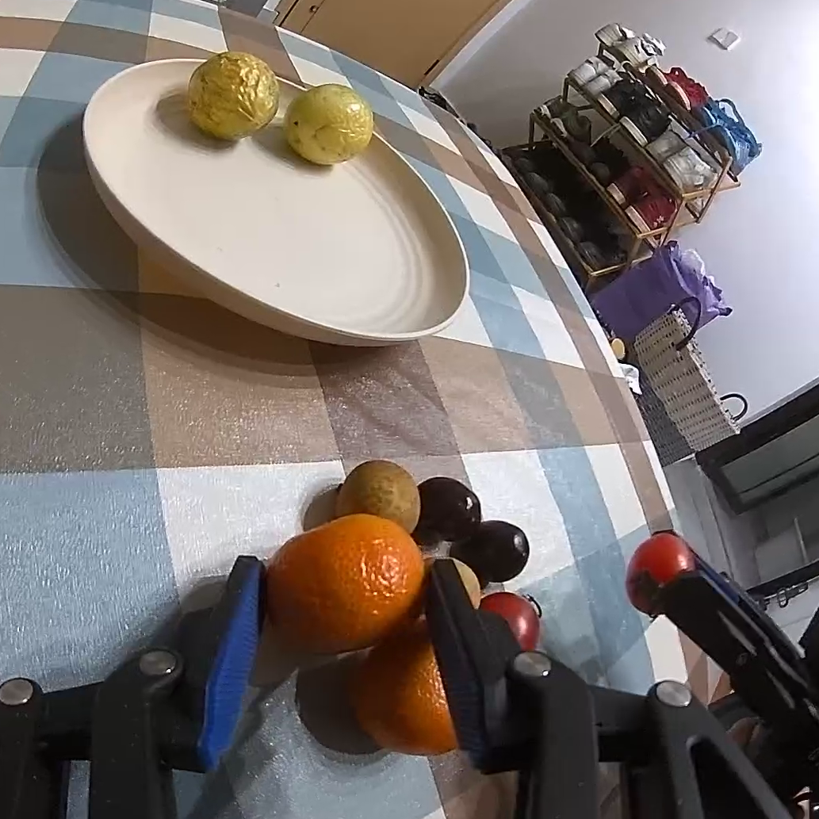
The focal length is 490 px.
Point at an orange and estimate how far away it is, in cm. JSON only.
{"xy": [342, 582], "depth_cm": 11.6}
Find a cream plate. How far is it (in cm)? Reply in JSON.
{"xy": [327, 265], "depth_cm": 23.4}
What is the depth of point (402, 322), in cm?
23.5
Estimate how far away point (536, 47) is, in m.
1.893
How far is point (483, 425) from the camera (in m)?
0.258
